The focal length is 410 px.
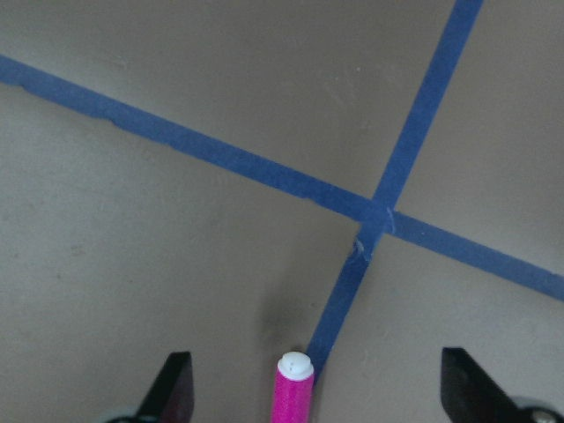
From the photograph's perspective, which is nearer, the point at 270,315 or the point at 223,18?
the point at 223,18

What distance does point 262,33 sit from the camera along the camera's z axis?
157mm

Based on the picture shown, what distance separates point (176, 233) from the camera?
170 mm

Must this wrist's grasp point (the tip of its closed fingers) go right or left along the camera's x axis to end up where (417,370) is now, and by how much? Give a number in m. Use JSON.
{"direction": "right", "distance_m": 0.047}

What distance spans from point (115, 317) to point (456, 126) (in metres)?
0.16

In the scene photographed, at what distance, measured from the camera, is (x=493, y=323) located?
17.7 cm

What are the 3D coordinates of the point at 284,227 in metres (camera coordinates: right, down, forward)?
(0.000, 0.007, 0.170)

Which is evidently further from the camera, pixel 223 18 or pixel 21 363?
pixel 21 363

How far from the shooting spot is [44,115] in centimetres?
16.2

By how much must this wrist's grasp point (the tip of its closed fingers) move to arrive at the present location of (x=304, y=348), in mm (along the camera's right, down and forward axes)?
(-3, 2, 19)

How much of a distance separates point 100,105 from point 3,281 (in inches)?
3.42

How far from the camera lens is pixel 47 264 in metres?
0.17

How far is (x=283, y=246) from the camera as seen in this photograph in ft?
0.56

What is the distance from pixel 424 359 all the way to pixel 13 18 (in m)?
0.22

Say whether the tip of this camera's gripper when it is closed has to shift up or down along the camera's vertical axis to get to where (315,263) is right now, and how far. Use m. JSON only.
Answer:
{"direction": "up", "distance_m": 0.036}

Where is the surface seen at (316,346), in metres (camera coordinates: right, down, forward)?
(0.014, 0.059, 0.179)

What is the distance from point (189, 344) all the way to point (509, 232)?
0.473 ft

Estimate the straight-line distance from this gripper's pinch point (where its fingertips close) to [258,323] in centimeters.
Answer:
3.0

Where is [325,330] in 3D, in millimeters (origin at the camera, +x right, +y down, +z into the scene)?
(18, 52, 178)

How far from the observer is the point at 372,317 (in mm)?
176

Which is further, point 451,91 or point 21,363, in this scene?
point 21,363

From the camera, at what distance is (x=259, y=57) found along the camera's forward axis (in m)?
0.16

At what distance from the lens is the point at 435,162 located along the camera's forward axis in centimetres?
16.5

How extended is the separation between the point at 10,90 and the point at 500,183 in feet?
0.65

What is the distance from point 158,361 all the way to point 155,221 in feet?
0.21
